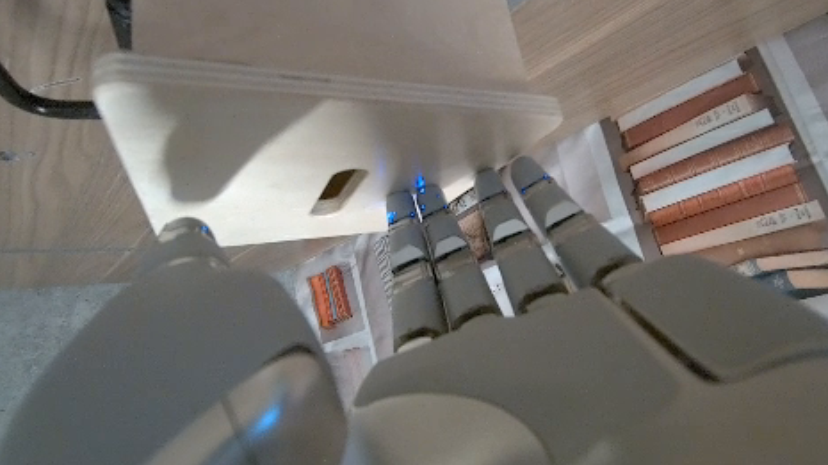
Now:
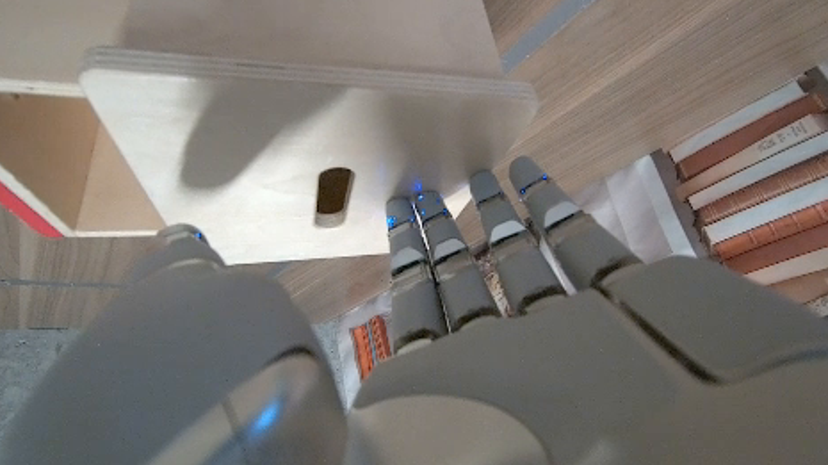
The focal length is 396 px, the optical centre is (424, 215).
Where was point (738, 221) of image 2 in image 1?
[671, 193]
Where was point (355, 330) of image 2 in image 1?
[312, 279]
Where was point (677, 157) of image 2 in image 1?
[623, 126]
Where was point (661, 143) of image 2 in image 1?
[610, 112]
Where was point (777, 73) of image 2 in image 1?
[721, 51]
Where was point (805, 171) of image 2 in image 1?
[733, 149]
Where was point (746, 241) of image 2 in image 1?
[677, 211]
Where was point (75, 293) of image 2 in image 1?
[1, 259]
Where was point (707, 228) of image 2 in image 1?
[644, 198]
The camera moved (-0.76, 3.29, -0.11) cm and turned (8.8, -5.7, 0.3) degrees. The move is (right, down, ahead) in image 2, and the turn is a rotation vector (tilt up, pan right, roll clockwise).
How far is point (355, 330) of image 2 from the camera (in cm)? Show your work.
Match in image 1: (312, 279)
Lens distortion: small, but non-square pixels can throw off triangulation
Estimated depth ≈ 89.2 cm
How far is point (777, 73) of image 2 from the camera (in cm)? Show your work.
Match in image 1: (721, 51)
Lens distortion: small, but non-square pixels can throw off triangulation
Estimated depth ≈ 36.5 cm
